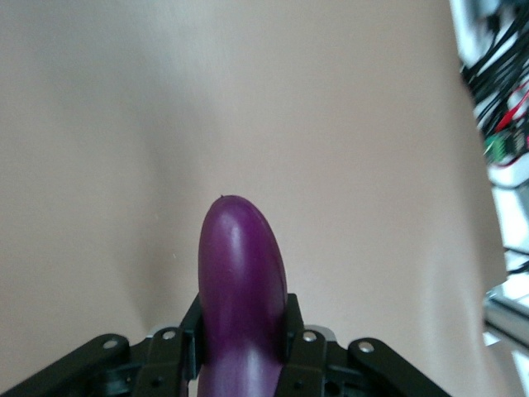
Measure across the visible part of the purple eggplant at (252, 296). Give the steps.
Physical span ~ 3.6 cm
Edges: (199, 296), (286, 296)
Apparent span = 286 - 199 = 87 px
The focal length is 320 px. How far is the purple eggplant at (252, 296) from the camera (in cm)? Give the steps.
Depth = focal length * physical span / apparent span = 320 * 3.6 / 87 = 13.2 cm
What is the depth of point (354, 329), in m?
0.376
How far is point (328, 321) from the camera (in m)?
0.370
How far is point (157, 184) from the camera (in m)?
0.319
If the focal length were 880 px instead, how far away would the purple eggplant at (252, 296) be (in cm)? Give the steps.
Depth = focal length * physical span / apparent span = 880 * 3.6 / 87 = 36.4 cm
